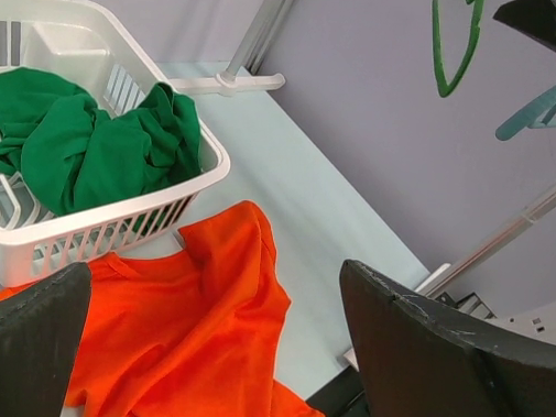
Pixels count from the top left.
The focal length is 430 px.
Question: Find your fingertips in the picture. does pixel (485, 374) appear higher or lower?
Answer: lower

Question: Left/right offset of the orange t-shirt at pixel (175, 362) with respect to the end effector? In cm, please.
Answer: left by 4.5

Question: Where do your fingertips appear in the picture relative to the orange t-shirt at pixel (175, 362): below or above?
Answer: above

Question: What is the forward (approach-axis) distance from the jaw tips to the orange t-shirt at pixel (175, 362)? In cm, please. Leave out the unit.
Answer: 9.3

